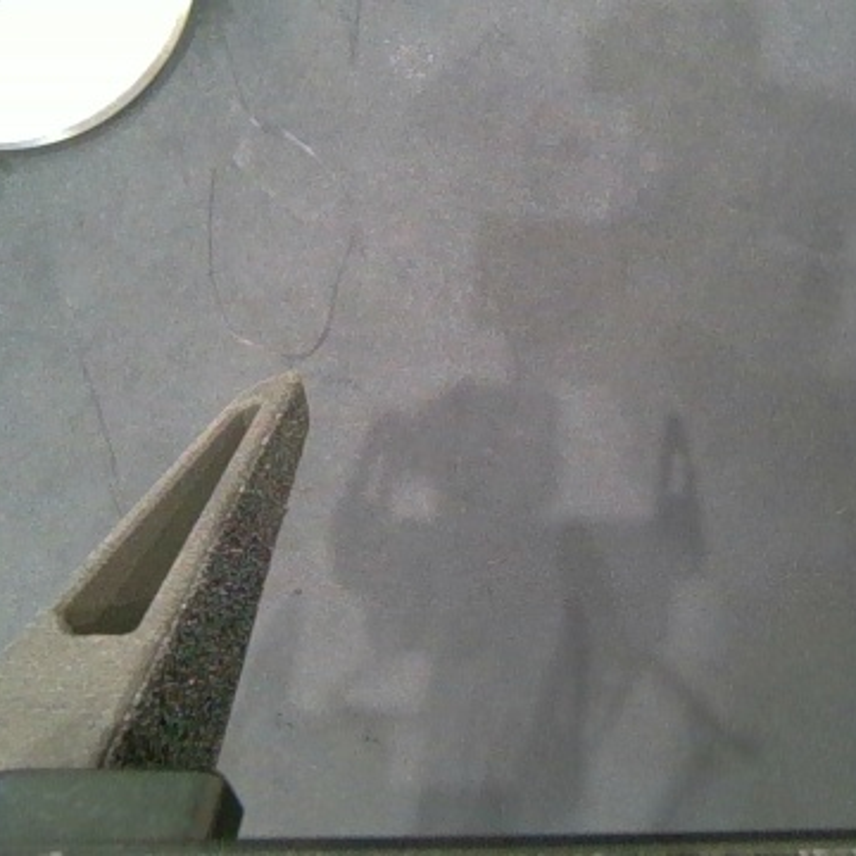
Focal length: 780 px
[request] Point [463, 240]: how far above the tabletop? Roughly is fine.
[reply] Around 0 cm
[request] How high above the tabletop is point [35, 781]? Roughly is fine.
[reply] Around 21 cm
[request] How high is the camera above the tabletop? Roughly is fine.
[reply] Around 27 cm
